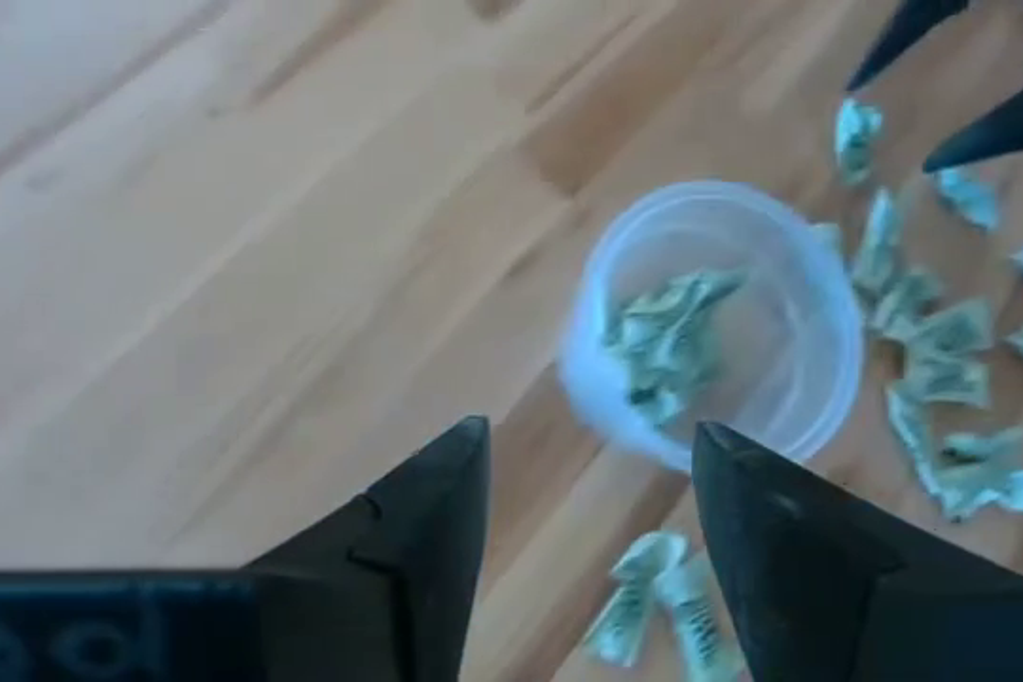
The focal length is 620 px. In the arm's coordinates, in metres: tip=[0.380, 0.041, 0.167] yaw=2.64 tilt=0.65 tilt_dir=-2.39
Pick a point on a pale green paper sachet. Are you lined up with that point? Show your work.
Pale green paper sachet: at (612, 637)
Spot straight below the gripper: (478, 489)
Gap right in the image ≈ 0.059 m
Gap up in the image ≈ -0.061 m
Image right, in the arm's axes = (cos(yaw), sin(yaw)) = (cos(2.64), sin(2.64)) = (-0.877, 0.481)
Image up, in the arm's axes = (-sin(yaw), cos(yaw)) = (-0.481, -0.877)
Move = gap right × image right + gap up × image up = 0.059 × (-0.877, 0.481) + (-0.061) × (-0.481, -0.877) = (-0.022, 0.082) m
Target = tip + move = (0.380, 0.041) + (-0.022, 0.082) = (0.358, 0.123) m
Distance to move = √((-0.022)² + 0.082²) = 0.085 m
Lined up (within 0.02 m)? 0.085 ≥ 0.02, so no
